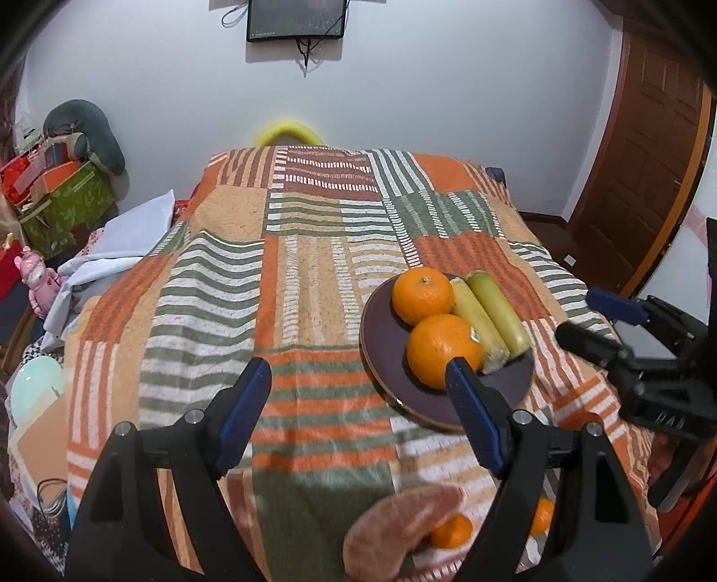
Question: Depth reading at the spot at pixel (x=319, y=142)? No need to be exact. Spell it out.
Answer: One hundred sixteen centimetres

Question: i need the depth for the spot at pixel (x=347, y=117)
No need to be exact. Spell it out.
Answer: One hundred eleven centimetres

Question: Which is closest to the camera between the spot at pixel (x=377, y=373) and the spot at pixel (x=524, y=198)?
Answer: The spot at pixel (x=377, y=373)

Question: What distance is the spot at pixel (x=321, y=285) from the camera at? No need to be exact. Spell it out.
Answer: Thirty-two centimetres

Question: Estimate depth: the spot at pixel (x=197, y=340). No need to be exact. Spell it out.
Answer: Twenty-three centimetres

